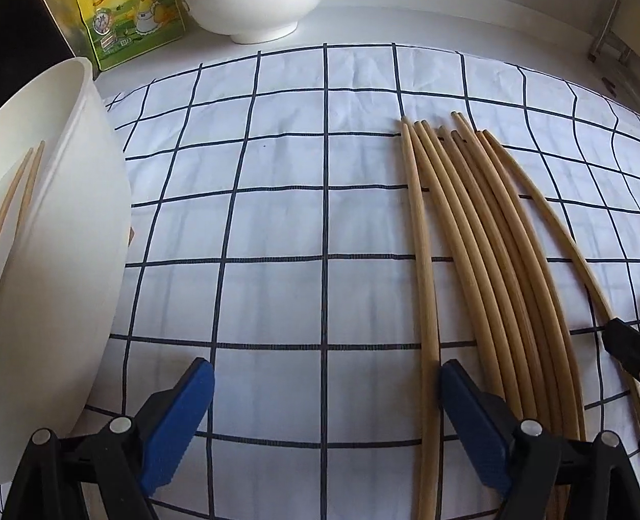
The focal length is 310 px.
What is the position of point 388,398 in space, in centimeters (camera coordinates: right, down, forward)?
(2.7, 5.4, 11.1)

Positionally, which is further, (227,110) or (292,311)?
(227,110)

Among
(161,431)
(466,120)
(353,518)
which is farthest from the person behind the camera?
(466,120)

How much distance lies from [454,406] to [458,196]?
0.330ft

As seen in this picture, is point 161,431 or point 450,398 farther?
point 450,398

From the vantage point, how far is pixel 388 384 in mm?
114

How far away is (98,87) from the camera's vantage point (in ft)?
0.847

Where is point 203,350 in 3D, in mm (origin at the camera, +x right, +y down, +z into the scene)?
(-50, 39, 124)

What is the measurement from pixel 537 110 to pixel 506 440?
21.9 centimetres

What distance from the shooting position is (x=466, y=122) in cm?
16.6

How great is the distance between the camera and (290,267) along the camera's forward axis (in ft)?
0.450

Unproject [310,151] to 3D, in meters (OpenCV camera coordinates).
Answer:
(-0.005, -0.060, 0.165)

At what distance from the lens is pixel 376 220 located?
0.144 metres

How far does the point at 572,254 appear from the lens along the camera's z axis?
12.9cm

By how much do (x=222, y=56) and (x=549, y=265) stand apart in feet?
0.990

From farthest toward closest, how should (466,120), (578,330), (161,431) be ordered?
(466,120) → (578,330) → (161,431)

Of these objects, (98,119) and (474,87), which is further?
(474,87)

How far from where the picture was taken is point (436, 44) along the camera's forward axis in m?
0.228

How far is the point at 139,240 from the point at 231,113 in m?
0.098

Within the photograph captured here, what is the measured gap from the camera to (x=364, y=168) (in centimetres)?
15.8

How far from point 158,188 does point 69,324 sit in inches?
4.07

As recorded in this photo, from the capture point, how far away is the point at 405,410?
0.356ft

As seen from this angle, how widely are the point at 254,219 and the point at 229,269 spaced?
2.8 cm
